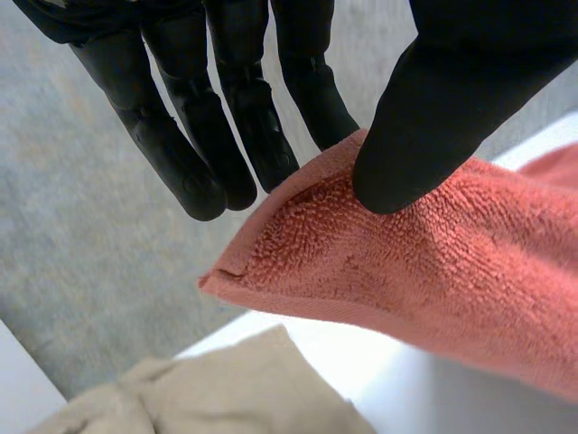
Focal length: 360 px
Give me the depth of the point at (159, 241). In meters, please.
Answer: 0.623 meters
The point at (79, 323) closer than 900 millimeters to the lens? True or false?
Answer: true
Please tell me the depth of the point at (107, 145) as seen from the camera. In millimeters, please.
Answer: 562 millimeters
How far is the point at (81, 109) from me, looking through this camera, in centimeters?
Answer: 53.9 centimeters
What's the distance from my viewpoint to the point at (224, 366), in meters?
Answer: 0.482 meters
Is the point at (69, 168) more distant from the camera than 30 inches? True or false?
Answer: false
